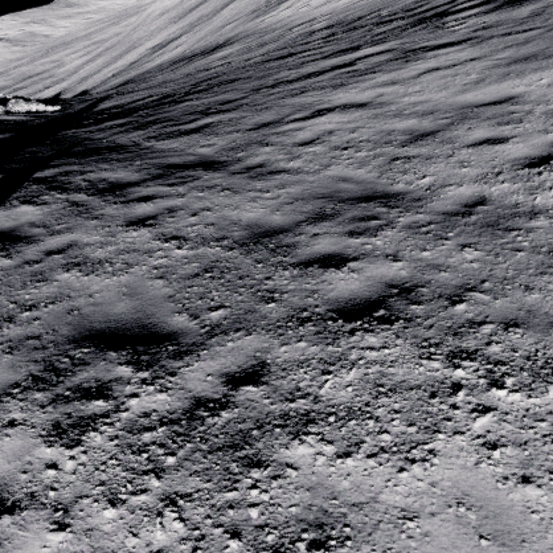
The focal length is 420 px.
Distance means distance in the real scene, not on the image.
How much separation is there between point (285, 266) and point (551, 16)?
12.4 metres

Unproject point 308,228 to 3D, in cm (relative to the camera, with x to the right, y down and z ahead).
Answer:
(41, -63, 601)

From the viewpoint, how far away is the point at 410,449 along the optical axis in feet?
9.75

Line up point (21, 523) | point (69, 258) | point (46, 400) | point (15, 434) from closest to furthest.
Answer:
1. point (21, 523)
2. point (15, 434)
3. point (46, 400)
4. point (69, 258)

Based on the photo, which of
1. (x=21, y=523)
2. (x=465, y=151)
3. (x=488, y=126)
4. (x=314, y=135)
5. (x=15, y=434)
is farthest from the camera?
(x=314, y=135)

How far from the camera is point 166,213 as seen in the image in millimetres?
6945

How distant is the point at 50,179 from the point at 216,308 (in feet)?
22.7

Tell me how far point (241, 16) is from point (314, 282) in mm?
41196

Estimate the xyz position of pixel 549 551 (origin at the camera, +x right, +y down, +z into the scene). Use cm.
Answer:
(151, 154, 242)

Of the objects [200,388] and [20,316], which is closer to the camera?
[200,388]

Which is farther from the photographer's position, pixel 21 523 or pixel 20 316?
pixel 20 316

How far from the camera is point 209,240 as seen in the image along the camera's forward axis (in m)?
6.02

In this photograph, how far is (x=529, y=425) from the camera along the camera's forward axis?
10.1 ft

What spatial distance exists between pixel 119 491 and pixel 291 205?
4.93 meters

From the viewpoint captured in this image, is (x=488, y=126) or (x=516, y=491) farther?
(x=488, y=126)

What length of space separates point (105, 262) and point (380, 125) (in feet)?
20.7

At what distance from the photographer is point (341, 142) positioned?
8874 mm

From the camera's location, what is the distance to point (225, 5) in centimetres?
5029

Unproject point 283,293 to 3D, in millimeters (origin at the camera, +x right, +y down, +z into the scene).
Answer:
(58, 197, 4665)

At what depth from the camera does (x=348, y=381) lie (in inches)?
137

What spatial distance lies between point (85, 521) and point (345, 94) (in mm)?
11369

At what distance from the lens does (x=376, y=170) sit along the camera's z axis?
24.7 ft

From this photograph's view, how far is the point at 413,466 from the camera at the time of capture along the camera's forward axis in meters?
2.87
